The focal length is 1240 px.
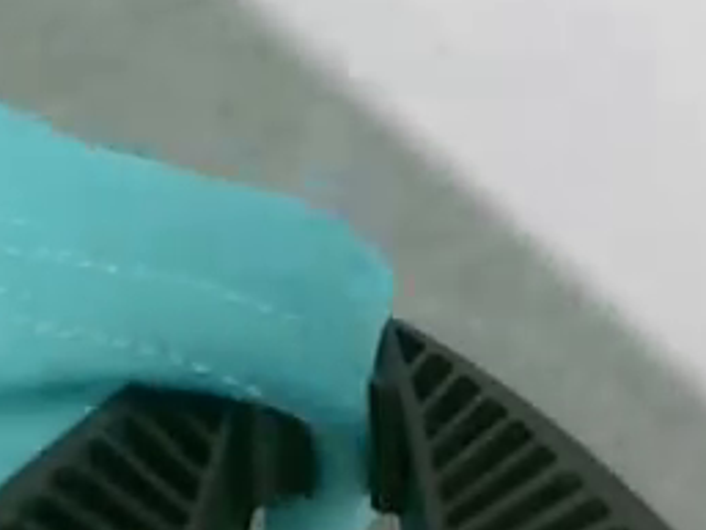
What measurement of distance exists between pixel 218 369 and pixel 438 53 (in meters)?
0.397

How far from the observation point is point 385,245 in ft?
1.691

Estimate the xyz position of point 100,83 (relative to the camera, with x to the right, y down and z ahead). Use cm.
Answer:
(-9.4, -6.7, 46.1)

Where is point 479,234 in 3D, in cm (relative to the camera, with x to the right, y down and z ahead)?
(5.6, -1.3, 55.0)

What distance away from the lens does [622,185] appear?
1.731 ft

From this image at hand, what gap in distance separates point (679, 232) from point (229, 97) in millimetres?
205

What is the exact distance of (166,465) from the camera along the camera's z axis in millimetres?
114

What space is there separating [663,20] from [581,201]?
10.7 centimetres

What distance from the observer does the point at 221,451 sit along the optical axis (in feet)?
0.376

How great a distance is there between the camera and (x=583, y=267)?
57.3 cm

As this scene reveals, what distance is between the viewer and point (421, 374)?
0.127 metres

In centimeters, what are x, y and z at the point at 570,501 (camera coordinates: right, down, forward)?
(1.8, 1.9, 10.4)

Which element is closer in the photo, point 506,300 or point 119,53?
point 119,53

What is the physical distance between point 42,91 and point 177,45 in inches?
2.49

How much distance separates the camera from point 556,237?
564mm

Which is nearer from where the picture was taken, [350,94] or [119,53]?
[119,53]

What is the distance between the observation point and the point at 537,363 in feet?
1.790

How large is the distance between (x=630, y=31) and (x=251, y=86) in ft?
0.503

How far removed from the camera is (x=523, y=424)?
0.376 ft

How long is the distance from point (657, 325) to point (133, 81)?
0.275 metres
